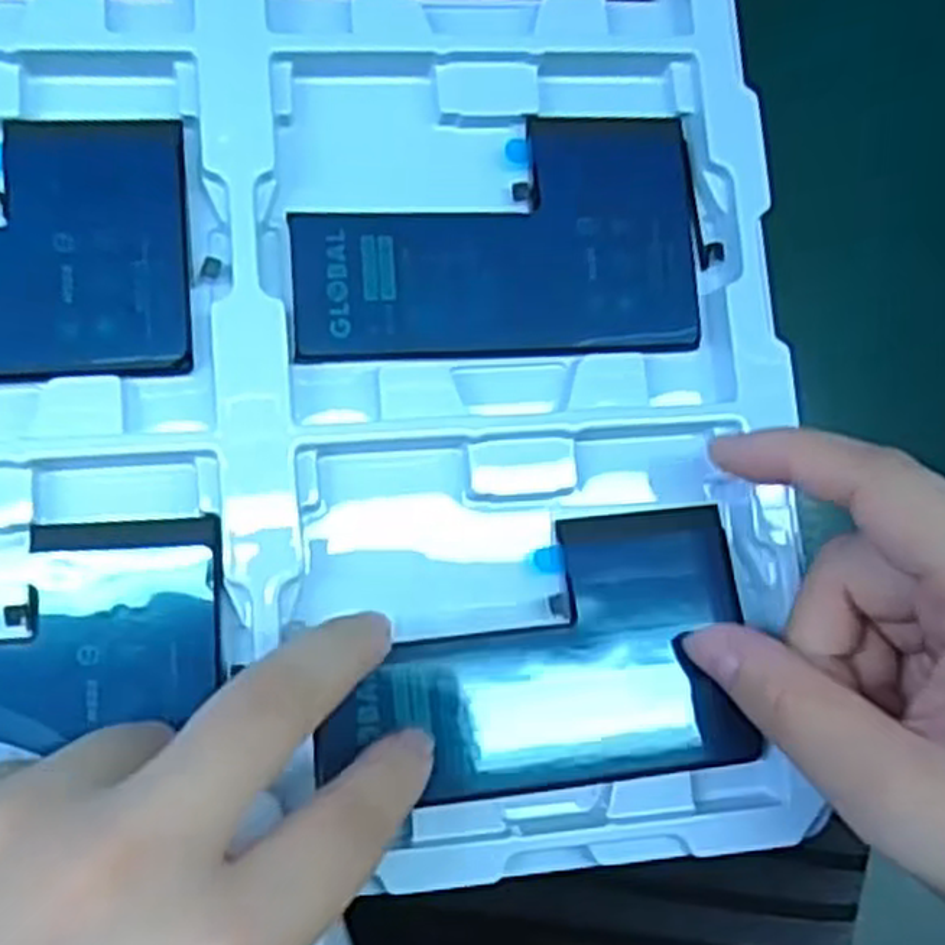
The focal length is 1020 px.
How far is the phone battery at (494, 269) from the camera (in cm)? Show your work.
Endpoints: (288, 240), (699, 227)
Physical size ≈ 10.9 cm
Size in pixels = √((699 − 288)² + (240 − 227)²) = 411 px
Depth = focal length × physical size / size in pixels = 1020 × 10.9 / 411 = 27.1 cm
